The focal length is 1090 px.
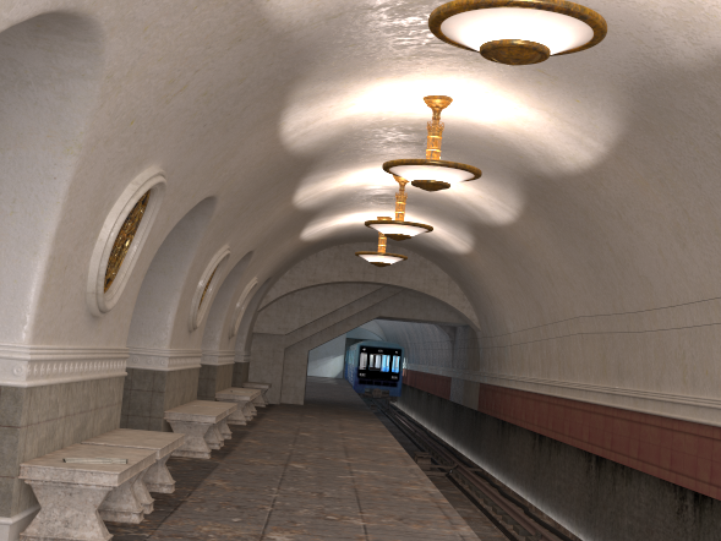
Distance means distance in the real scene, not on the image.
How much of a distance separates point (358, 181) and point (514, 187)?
2.87m

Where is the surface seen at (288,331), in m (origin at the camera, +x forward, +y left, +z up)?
(26.04, 1.73, -1.45)

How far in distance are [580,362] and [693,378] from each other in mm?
4845

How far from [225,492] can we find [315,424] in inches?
418

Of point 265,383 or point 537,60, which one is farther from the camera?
point 265,383

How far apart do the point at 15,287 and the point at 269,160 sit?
5.54 meters

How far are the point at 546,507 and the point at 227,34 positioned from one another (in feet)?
42.1

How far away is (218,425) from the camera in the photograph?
14366mm

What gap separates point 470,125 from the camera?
39.4 feet

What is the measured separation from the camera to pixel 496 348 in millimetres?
23569

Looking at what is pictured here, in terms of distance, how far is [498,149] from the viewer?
1273 cm

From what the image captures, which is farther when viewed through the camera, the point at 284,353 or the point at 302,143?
the point at 284,353

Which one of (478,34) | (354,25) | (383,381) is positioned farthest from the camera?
(383,381)

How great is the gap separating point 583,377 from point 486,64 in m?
7.34

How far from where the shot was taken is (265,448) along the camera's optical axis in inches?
572

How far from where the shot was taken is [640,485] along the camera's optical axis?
12952 millimetres

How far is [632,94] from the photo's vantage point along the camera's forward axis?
29.3 ft

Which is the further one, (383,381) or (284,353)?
(383,381)

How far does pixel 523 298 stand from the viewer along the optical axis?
1912 cm

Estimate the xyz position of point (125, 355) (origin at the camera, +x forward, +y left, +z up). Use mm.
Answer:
(9714, 2106, -762)

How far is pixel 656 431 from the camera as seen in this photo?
1220cm

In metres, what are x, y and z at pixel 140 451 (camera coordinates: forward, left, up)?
(7.96, 1.62, -1.32)

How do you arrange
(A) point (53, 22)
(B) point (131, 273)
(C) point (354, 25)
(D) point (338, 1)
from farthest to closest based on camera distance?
1. (B) point (131, 273)
2. (C) point (354, 25)
3. (D) point (338, 1)
4. (A) point (53, 22)
